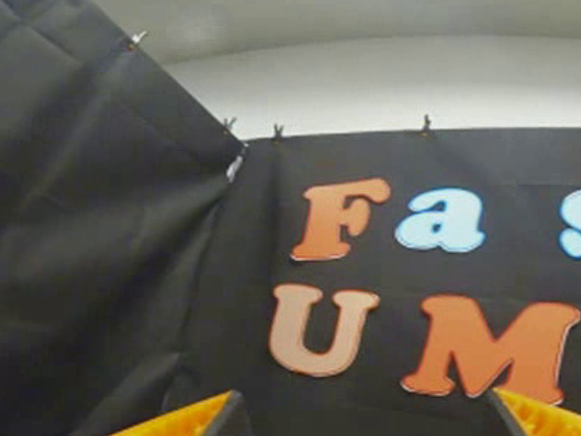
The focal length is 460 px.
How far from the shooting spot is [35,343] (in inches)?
36.11

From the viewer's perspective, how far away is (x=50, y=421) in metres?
0.925

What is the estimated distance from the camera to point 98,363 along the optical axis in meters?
1.093

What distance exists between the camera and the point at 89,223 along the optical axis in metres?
1.074

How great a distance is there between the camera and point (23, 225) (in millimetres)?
906

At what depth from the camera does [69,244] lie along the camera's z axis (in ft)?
3.336

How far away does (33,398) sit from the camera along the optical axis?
895 mm

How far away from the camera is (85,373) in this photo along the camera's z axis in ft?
3.445

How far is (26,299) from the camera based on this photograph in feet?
2.959
